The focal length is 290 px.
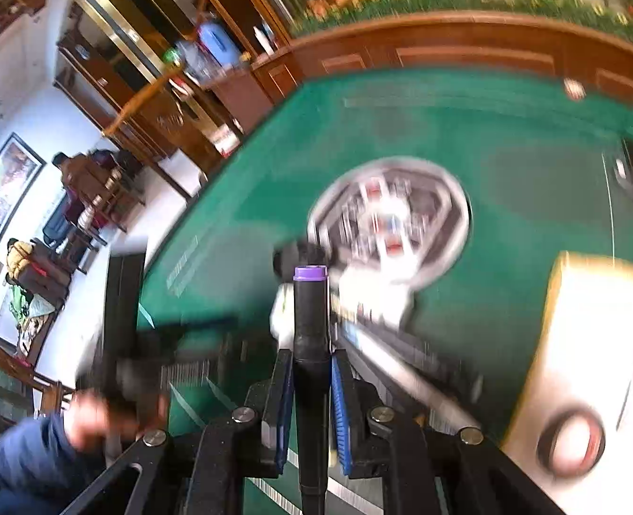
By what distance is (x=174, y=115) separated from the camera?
1.046 m

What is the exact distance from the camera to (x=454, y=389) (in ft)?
0.671

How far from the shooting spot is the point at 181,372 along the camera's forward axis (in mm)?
184

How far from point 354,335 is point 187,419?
240 mm

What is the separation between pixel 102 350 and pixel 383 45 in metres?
1.401

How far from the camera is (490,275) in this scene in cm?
24.1

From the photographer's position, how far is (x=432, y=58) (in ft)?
3.126

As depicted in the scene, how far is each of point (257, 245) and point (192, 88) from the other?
1.108 m

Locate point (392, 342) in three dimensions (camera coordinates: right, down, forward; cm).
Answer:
(7.0, 7.7, 25.2)

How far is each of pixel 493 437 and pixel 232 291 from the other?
34.9 cm

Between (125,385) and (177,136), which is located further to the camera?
(177,136)

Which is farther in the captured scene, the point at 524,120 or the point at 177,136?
the point at 177,136

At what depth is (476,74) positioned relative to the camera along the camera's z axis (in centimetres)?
42.2

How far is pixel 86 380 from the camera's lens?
152 millimetres

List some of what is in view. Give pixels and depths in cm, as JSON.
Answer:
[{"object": "black marker", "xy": [310, 341], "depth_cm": 11.2}]

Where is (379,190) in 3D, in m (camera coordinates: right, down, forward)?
(0.080, -0.086, 0.360)

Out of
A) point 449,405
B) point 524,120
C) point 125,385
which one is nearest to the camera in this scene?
point 125,385

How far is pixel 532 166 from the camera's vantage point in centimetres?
27.7
